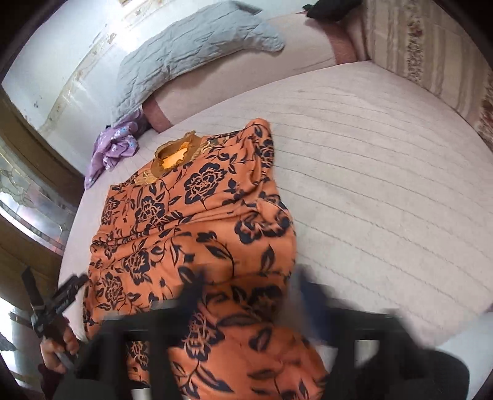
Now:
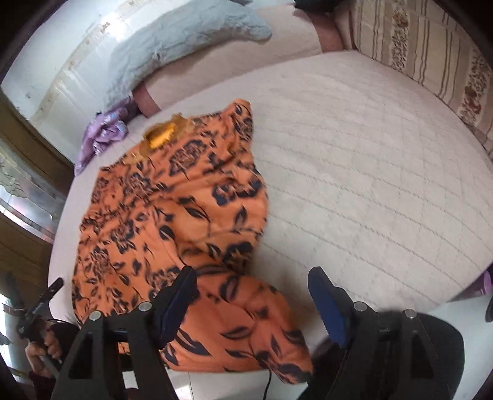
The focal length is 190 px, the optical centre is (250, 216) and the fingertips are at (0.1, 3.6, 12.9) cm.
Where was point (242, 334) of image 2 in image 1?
[268, 375]
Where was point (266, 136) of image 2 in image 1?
[289, 160]
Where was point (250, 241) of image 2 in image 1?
[278, 284]
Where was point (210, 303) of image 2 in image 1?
[235, 346]
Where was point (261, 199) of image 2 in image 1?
[289, 238]
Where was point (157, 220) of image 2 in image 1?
[175, 258]
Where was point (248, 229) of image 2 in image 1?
[276, 272]
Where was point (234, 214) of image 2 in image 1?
[260, 255]
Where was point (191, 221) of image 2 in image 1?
[213, 261]
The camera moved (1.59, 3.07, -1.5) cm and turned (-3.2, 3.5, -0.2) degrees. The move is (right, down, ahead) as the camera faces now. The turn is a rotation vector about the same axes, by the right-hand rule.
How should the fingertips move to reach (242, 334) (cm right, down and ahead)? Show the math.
Same point in image 1: (268, 375)
Lens distortion: too large to triangulate
Depth ~ 15.5 cm
Right of the camera ~ -0.7 cm
Down from the camera ~ 11.3 cm
From the fingertips = (right, down, depth) - fingertips = (-0.7, 11.3, 15.5) - (0.1, 3.6, 12.9) = (-0.8, 7.7, 2.6) cm
Between the fingers? no
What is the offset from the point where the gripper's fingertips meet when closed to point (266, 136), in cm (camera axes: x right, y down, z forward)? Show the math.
Same point in image 1: (289, 160)
Lens distortion: too large to triangulate
Depth ~ 27.7 cm
Right of the camera ~ 2.6 cm
Down from the camera ~ -12.6 cm
From the fingertips = (right, down, depth) - fingertips = (2.6, -12.6, 27.7) - (0.1, 3.6, 12.9) = (2.5, -16.2, 14.8) cm
Between the fingers? no
